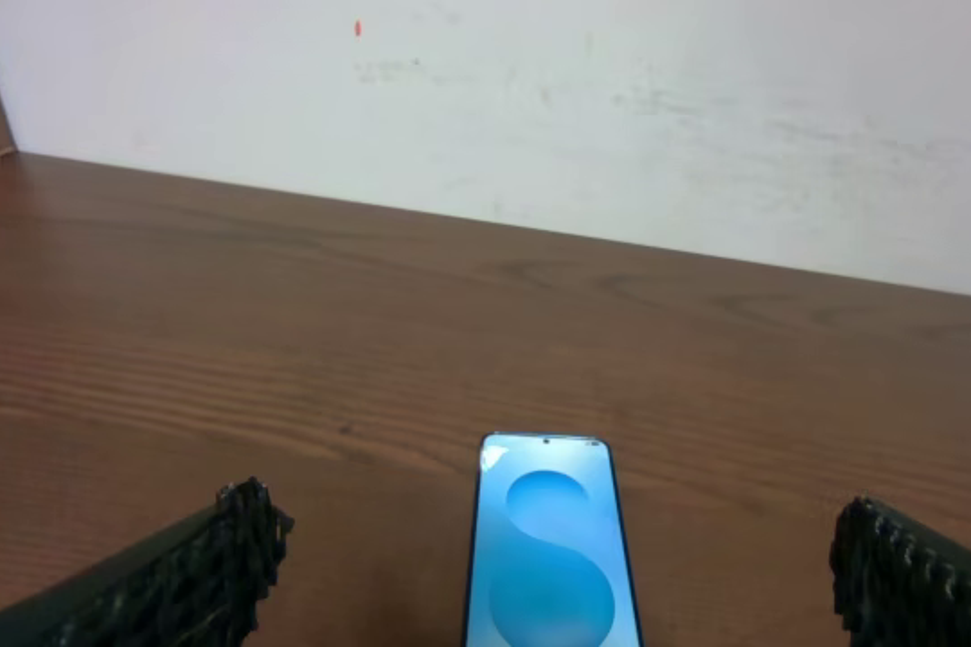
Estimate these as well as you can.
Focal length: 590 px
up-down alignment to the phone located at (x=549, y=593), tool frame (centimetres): down 14.9
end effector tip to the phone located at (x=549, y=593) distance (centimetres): 18.4
